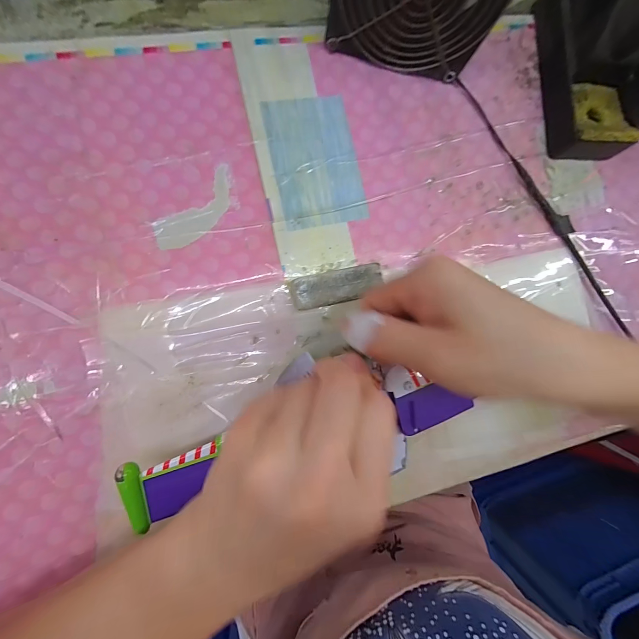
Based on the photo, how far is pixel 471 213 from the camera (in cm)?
24.7

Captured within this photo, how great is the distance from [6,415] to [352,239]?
263mm

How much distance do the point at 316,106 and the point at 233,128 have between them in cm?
7.0

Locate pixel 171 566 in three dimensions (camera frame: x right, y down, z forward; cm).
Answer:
(-6.1, 10.1, 11.6)

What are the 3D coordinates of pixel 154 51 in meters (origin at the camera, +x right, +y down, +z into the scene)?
(-0.123, -0.200, 0.210)

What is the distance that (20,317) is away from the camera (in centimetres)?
18.5

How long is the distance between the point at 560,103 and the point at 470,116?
0.079 meters

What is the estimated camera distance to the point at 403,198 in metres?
0.237

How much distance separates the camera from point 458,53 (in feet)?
0.722

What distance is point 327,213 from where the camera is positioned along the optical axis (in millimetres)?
226

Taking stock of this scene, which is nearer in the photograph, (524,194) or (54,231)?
(54,231)

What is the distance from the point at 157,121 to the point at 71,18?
0.295ft

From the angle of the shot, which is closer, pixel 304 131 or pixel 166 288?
pixel 166 288

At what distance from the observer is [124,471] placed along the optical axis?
154 mm

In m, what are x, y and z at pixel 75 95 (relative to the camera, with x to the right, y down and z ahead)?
(-0.172, -0.158, 0.199)

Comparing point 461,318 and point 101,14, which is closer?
point 461,318

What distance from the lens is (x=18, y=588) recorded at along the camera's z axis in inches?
6.90

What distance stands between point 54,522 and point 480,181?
1.333 feet

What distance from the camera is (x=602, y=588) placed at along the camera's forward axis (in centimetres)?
43.5

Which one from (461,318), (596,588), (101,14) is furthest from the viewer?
(596,588)

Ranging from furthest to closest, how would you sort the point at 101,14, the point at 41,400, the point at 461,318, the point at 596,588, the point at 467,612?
the point at 596,588 > the point at 101,14 > the point at 41,400 > the point at 467,612 > the point at 461,318

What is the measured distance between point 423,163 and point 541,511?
0.745 metres

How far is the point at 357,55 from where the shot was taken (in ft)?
0.764
